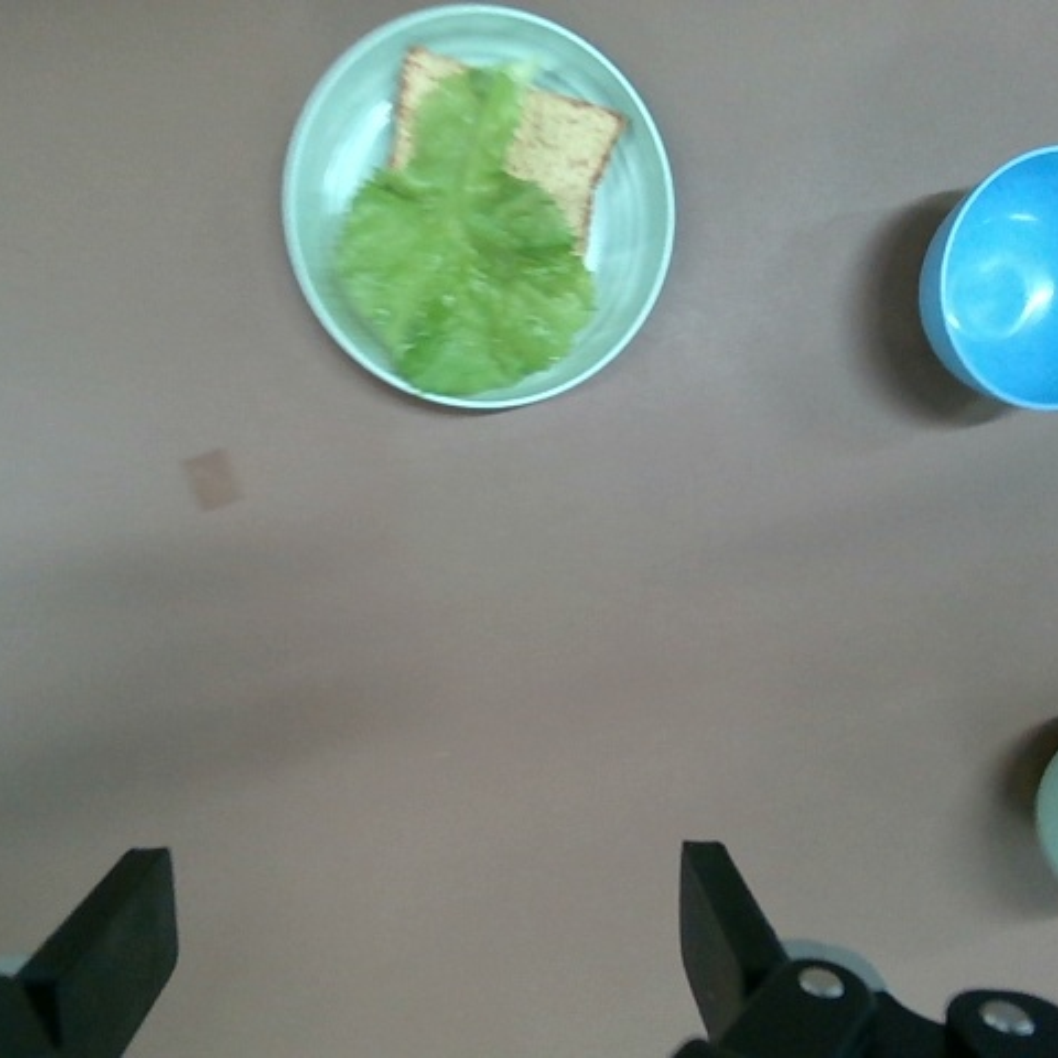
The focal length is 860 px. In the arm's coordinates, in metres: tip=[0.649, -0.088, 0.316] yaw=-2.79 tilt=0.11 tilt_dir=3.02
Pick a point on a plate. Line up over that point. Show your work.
Plate: pixel (318, 219)
Where the gripper would land: (409, 571)
Error right in the picture ≈ -0.041 m
Error up in the picture ≈ 0.187 m
Picture right, in the arm's axes = (cos(yaw), sin(yaw)) = (cos(-2.79), sin(-2.79)) = (-0.939, -0.344)
Picture up, in the arm's axes = (-sin(yaw), cos(yaw)) = (0.344, -0.939)
Move = error right × picture right + error up × picture up = -0.041 × (-0.939, -0.344) + 0.187 × (0.344, -0.939) = (0.103, -0.161) m
Target = tip + move = (0.649, -0.088) + (0.103, -0.161) = (0.752, -0.249) m
Length of the move = √(0.103² + (-0.161)²) = 0.191 m
Lined up to begin with (within 0.02 m)? 0.191 ≥ 0.02, so no
